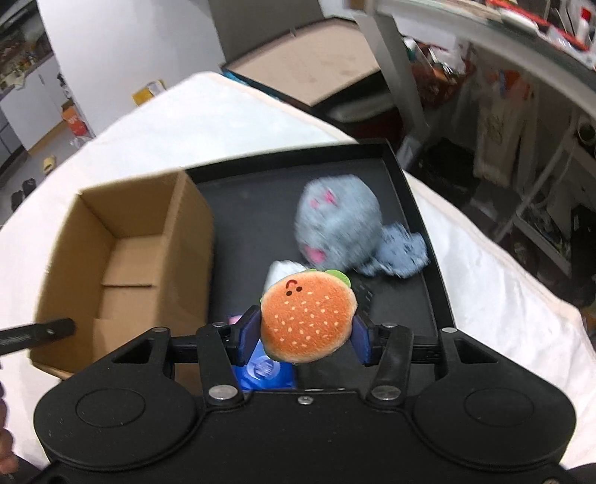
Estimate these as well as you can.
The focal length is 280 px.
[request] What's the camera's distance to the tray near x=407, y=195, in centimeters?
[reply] 28.5 centimeters
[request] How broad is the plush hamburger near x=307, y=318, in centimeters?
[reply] 4.1 centimeters
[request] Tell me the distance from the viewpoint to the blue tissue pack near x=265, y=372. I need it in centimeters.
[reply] 20.7 centimeters
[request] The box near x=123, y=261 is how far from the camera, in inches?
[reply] 11.0 inches
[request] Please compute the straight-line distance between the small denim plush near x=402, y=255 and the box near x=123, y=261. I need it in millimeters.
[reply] 309 millimeters
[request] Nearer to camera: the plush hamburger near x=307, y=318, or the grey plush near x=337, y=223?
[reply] The plush hamburger
